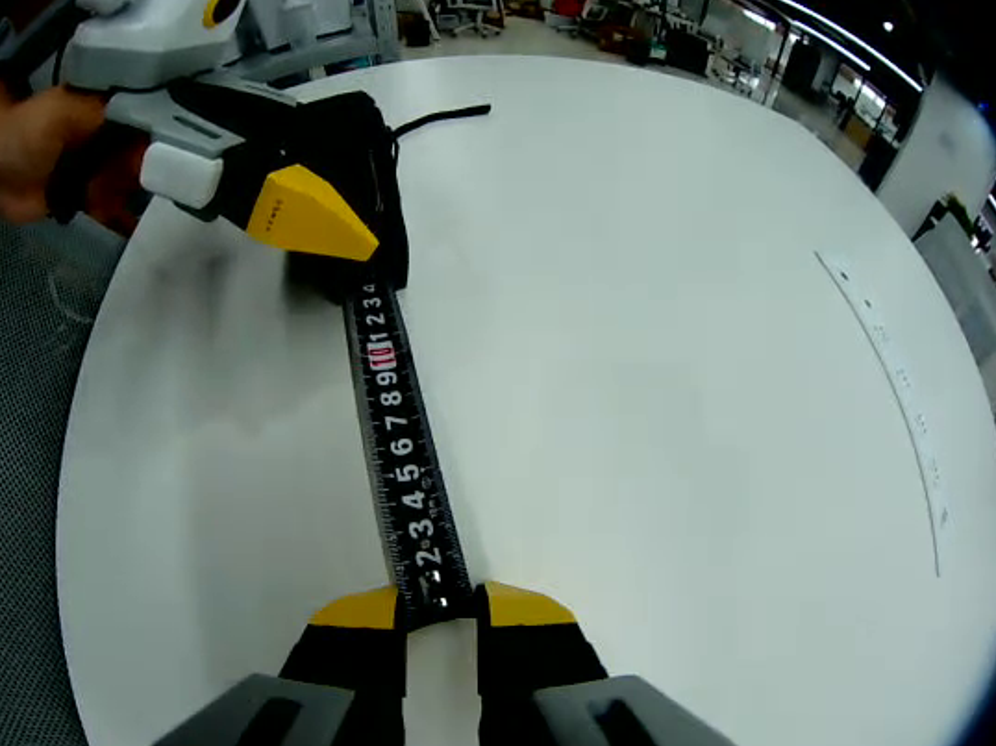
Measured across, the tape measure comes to two centimetres.
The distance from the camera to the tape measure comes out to twelve centimetres.
